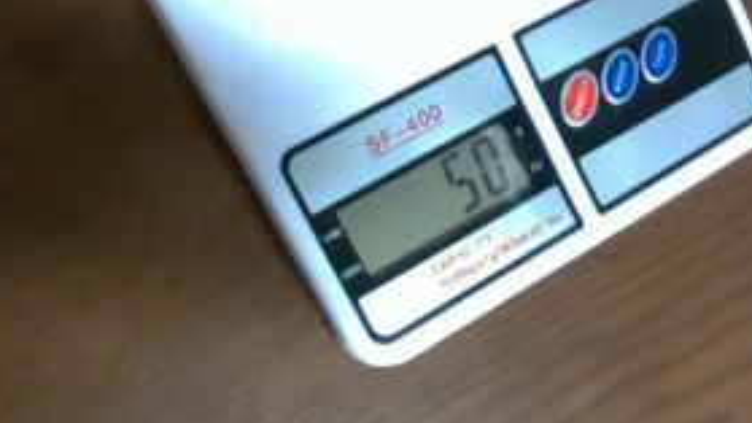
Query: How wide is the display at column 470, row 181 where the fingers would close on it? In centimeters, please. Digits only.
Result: 1.9
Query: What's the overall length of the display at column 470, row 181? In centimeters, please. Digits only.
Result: 5.1
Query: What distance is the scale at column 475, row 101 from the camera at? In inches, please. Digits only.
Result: 9.1
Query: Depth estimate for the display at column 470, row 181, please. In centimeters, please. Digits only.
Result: 23.1
